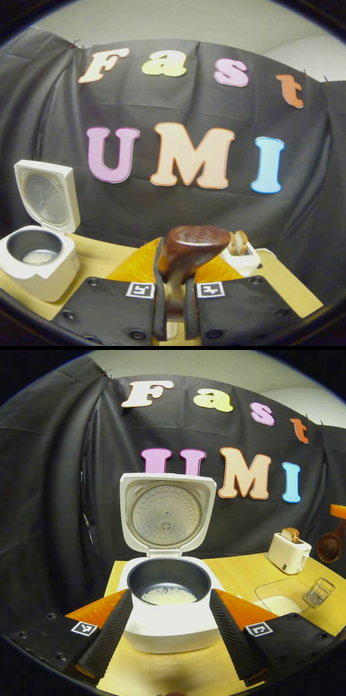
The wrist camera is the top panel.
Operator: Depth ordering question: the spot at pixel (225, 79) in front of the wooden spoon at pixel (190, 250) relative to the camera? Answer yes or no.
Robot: No.
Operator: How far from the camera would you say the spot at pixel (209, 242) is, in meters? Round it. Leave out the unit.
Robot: 0.07
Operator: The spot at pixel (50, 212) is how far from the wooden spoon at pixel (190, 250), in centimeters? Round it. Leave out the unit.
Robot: 48
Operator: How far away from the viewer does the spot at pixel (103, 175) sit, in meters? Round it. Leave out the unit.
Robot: 0.70
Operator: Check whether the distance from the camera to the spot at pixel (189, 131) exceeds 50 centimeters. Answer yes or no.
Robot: Yes.
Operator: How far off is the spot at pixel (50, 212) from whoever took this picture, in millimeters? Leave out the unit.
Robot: 349
